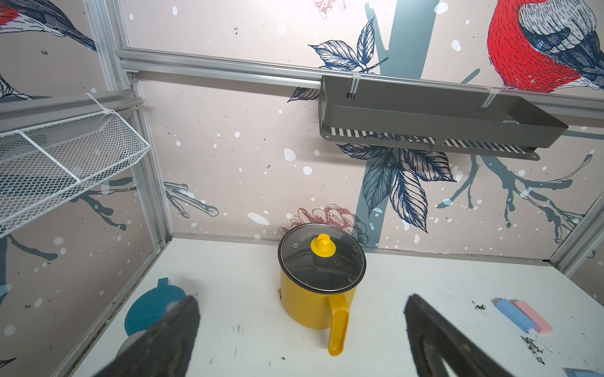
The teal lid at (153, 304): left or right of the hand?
That's left.
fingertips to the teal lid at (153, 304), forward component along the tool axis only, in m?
Close to 0.163 m.
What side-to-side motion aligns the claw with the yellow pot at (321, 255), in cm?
Maybe 4.0 cm to the right.
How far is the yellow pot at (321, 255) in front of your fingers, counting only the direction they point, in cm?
About 23.5 cm.
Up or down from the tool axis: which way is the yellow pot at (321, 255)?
Move the gripper down.
